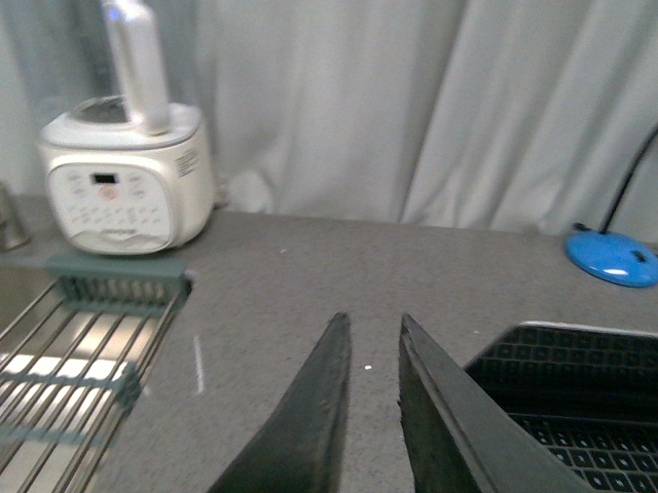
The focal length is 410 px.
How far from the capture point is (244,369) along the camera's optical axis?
0.437 meters

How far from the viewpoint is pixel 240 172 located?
731 mm

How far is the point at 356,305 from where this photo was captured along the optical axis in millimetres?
532

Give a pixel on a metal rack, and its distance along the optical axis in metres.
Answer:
[72, 350], 0.539 metres

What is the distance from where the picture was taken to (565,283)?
598 millimetres

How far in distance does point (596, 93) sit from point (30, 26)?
0.735 metres

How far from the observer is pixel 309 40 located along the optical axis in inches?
22.85

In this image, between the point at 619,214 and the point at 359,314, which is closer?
the point at 359,314

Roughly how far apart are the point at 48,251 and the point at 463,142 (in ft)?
2.117

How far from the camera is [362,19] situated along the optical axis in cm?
54.7

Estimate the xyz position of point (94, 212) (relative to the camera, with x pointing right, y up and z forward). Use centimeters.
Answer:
(-30.4, 5.2, 52.7)

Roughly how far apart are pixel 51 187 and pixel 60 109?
114 mm

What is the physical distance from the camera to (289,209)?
72.0 cm

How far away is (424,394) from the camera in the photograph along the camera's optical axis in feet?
0.252

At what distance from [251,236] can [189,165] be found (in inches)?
5.91

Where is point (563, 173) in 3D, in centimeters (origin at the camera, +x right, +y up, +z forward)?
(37.2, 12.5, 64.4)

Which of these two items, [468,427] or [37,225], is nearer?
[468,427]
